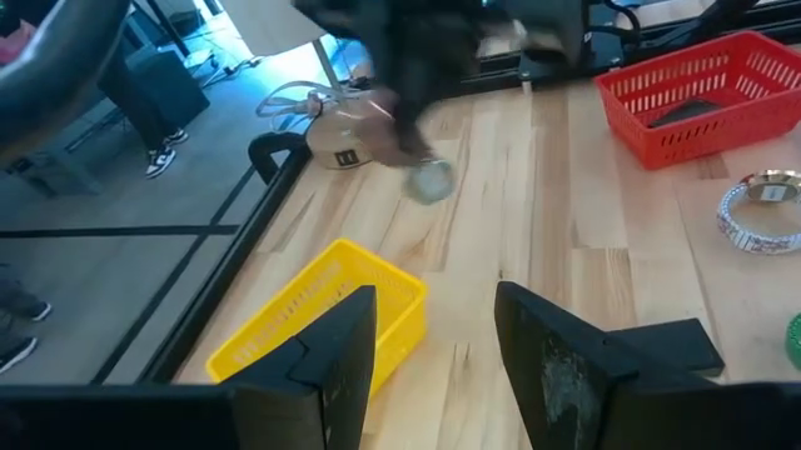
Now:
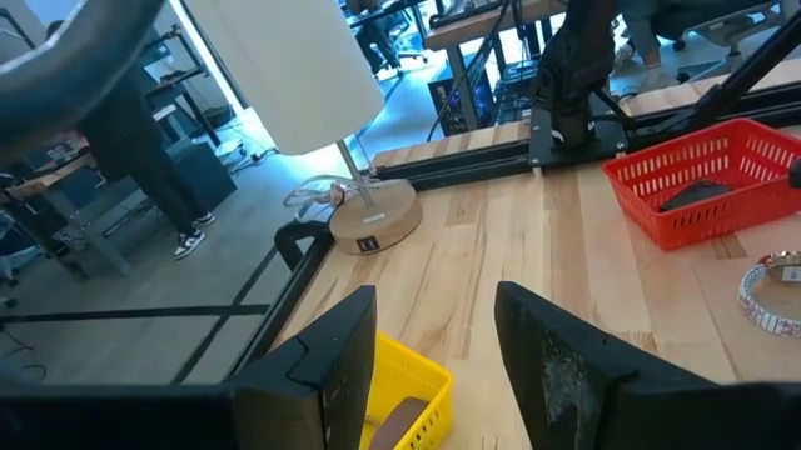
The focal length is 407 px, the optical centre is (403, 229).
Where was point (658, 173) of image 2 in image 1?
[652, 89]
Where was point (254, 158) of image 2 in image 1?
[227, 71]
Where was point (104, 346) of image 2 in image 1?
[80, 264]
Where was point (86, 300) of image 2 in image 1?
[56, 218]
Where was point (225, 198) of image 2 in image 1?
[198, 114]
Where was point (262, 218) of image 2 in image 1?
[238, 136]
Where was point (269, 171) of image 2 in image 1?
[244, 87]
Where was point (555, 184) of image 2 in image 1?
[544, 99]
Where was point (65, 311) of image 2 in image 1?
[35, 229]
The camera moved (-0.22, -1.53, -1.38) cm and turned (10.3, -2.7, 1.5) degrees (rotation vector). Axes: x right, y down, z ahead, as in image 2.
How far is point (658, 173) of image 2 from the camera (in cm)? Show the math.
Same point in image 1: (652, 89)
Lens distortion: small
Corrected for the turn = (652, 89) rotated by (-10.3, 2.7, -1.5) degrees = (664, 157)
Parallax in y = 157 - 173 = -16 px
Pixels from centre = 157 - 229 = -72 px
Depth = (focal length × move down - pixels from centre × move ahead) / parallax = (407 × (-1.53) - (-72) × (-1.38)) / (-16) = (-622.71 - 99.36) / (-16) = -722.07 / (-16) = 45.1 cm
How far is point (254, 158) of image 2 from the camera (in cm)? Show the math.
Same point in image 1: (227, 71)
Lens distortion: small
Corrected for the turn = (227, 71) rotated by (-10.3, 2.7, -1.5) degrees = (254, 157)
Parallax in y = 157 - 158 = -1 px, too small to triangulate
Estimated depth ≈ 421.2 cm
